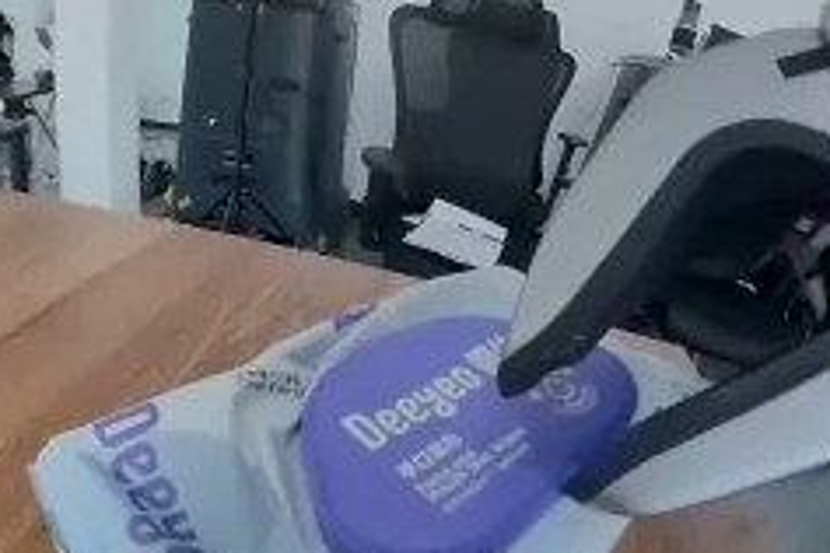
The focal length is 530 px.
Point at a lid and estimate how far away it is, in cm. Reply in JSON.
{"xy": [429, 467], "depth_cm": 12.0}
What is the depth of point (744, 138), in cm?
9.5
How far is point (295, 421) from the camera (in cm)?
13.7
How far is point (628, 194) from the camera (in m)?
0.106
